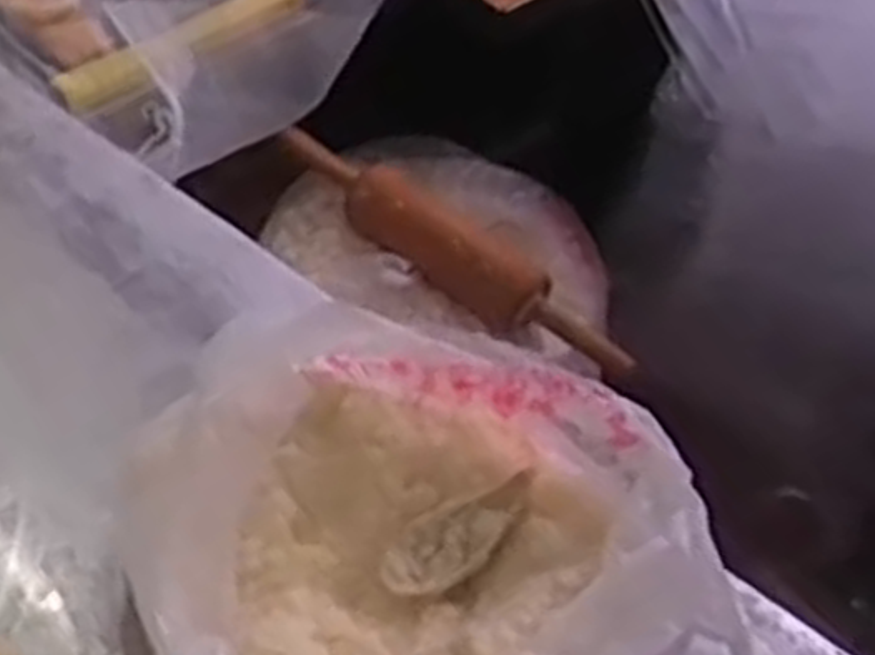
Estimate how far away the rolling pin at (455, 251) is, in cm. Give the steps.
Endpoints: (287, 131), (626, 377)
Real span: about 32.2 cm
Apparent span = sqrt((626 - 287)^2 + (377 - 131)^2) = 419 px
Focal length: about 1290 px
Distance from the camera = focal length * real span / apparent span = 1290 * 32.2 / 419 = 99.1 cm
